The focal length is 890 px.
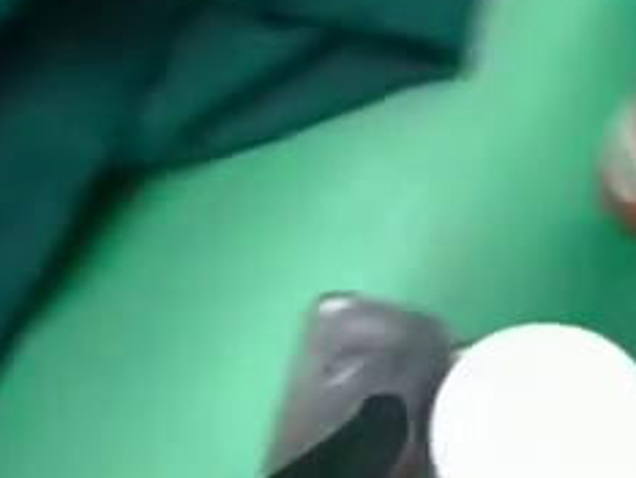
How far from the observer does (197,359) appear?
29.4 cm

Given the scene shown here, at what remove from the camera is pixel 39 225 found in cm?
27.9

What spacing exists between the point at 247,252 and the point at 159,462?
0.071 m

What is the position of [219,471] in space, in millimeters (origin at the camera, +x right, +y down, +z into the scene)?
(-29, 73, 286)

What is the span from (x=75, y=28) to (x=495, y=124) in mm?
129

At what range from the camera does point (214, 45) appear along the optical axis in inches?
11.24

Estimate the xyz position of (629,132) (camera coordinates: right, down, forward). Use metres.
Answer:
(0.088, -0.031, 0.241)

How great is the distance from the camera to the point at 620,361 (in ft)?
0.576

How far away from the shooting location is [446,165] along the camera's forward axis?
0.297 metres

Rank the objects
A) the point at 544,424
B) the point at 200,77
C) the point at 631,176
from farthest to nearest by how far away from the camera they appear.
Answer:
the point at 200,77, the point at 631,176, the point at 544,424

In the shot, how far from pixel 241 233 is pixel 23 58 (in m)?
0.079

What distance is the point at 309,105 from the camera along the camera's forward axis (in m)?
0.298

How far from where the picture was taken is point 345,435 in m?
0.093

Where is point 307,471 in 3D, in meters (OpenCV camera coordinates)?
(-0.001, 0.022, 0.084)

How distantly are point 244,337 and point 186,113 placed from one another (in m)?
0.071

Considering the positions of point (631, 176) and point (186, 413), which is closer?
point (631, 176)

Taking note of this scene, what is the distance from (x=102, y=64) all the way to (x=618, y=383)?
0.176 m

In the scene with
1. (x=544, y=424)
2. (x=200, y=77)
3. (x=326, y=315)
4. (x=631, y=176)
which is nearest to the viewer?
(x=544, y=424)

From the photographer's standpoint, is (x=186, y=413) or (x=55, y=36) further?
(x=186, y=413)

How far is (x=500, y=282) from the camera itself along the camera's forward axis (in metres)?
0.287

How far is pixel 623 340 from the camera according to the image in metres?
0.279

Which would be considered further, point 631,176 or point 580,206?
point 580,206

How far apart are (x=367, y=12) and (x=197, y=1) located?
0.050 m
